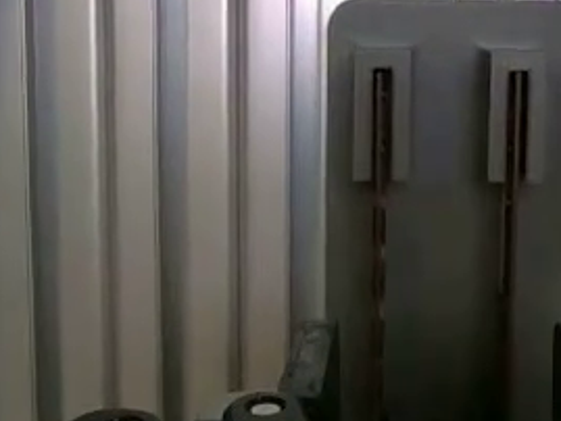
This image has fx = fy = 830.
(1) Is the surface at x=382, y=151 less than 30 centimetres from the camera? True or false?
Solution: True
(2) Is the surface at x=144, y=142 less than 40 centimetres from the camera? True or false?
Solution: True
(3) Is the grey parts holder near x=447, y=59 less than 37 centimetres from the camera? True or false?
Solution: True
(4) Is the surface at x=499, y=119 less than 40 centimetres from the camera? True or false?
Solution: True
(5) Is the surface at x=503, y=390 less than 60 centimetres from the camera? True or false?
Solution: True
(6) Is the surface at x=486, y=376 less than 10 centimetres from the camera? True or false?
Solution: False
